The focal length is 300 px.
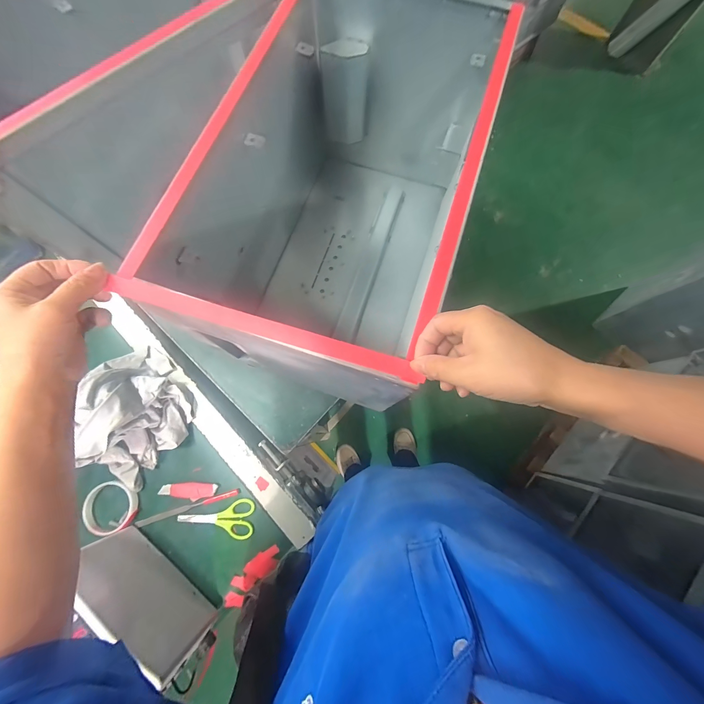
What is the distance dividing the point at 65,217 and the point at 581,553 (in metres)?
0.72

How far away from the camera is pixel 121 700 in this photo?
0.20 metres

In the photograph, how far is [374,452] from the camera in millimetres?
1226

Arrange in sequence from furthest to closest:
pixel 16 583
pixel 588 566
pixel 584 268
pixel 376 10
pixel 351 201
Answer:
1. pixel 584 268
2. pixel 351 201
3. pixel 376 10
4. pixel 588 566
5. pixel 16 583

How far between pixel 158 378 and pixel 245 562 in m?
0.35

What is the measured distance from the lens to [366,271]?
61.8 centimetres

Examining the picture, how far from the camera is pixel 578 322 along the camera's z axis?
1.42 m

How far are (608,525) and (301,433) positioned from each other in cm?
91.5

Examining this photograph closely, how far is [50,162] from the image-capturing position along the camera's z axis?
38.6 cm

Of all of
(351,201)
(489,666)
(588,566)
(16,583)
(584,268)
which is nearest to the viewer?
(489,666)

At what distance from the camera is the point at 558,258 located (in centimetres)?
142.7

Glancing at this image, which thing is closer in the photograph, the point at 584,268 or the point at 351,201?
the point at 351,201

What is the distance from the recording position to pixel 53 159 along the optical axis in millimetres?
386

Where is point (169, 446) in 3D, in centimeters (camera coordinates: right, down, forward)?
(-31.4, 16.3, 51.4)

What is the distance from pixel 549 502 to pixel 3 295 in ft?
4.70

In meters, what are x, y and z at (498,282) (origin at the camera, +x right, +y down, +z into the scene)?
(0.772, -0.368, 1.574)

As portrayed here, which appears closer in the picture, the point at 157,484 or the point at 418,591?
the point at 418,591

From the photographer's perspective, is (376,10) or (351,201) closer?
(376,10)

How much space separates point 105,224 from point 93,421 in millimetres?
304

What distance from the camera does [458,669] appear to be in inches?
6.12

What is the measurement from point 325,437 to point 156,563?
0.77 metres

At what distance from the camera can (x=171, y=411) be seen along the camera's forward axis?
0.53 meters

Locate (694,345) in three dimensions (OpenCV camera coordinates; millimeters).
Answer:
(1237, -22, 1077)
